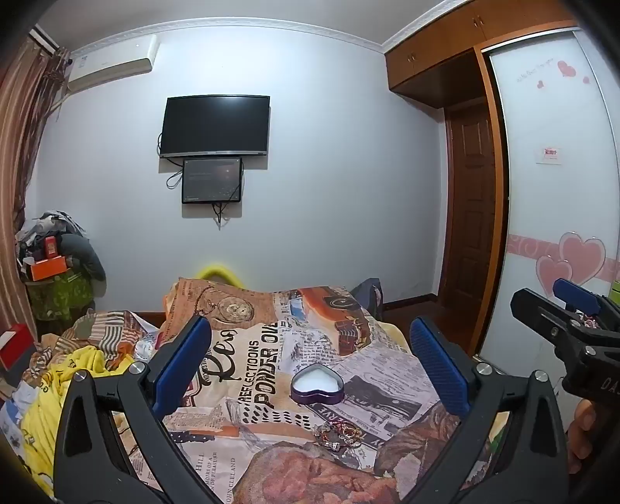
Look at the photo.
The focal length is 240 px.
Q: How far is the surface at (393, 289) to the surface at (193, 140)? Report lengths in meters.
A: 2.02
Q: What margin of depth does the surface at (420, 163) have over the surface at (193, 140)? Report lengths in meters.
A: 0.67
Q: How far is the surface at (130, 269) away from the surface at (465, 89)? Report lengths in meters.
A: 2.97
